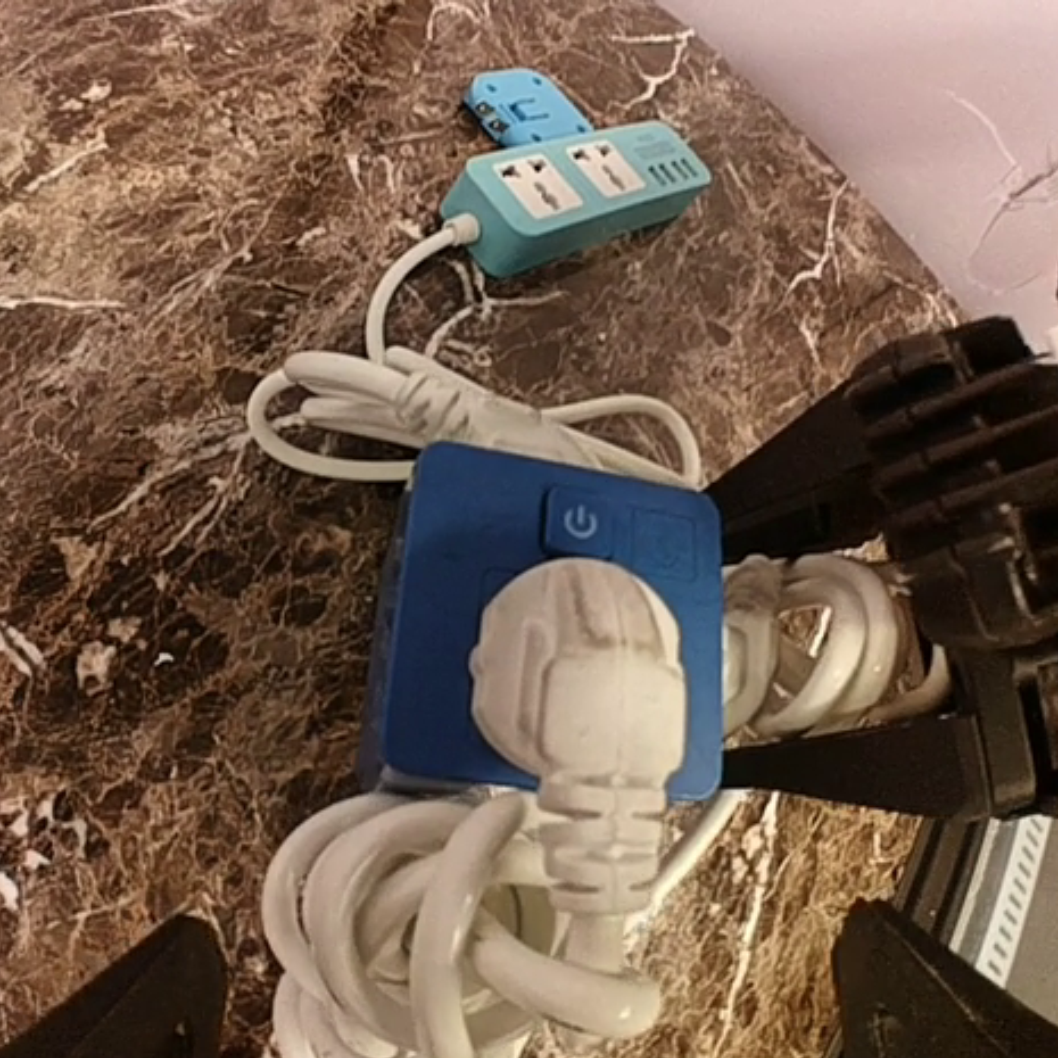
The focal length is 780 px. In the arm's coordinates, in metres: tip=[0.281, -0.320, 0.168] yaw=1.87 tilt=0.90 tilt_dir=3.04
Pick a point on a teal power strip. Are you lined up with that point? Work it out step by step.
Teal power strip: at (556, 199)
Where the gripper would land, going straight down: (531, 962)
Error right in the image: about 0.075 m
Error up in the image: about 0.280 m
Image right, in the arm's axes = (cos(yaw), sin(yaw)) = (cos(1.87), sin(1.87)) = (-0.295, 0.956)
Image up, in the arm's axes = (-sin(yaw), cos(yaw)) = (-0.956, -0.295)
Move = error right * image right + error up * image up = 0.075 * (-0.295, 0.956) + 0.280 * (-0.956, -0.295) = (-0.290, -0.011) m
Target = tip + move = (0.281, -0.320) + (-0.290, -0.011) = (-0.009, -0.331) m
Distance to move = sqrt((-0.290)^2 + (-0.011)^2) = 0.290 m
Lined up (within 0.02 m)? 0.290 >= 0.02, so no
